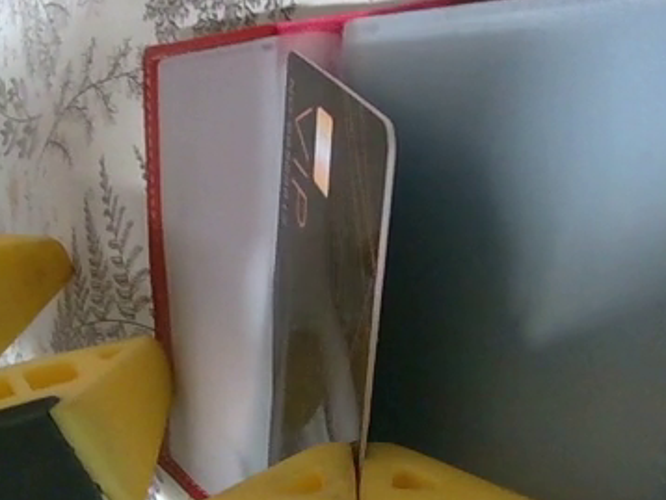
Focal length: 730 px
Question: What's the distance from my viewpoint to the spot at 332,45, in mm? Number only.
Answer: 122

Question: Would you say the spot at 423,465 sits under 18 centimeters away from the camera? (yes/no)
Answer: yes

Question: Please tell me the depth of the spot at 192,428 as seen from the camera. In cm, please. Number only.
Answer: 17.4

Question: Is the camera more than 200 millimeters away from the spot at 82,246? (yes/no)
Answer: yes

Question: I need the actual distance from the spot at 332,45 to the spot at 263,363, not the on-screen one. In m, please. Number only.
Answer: 0.063

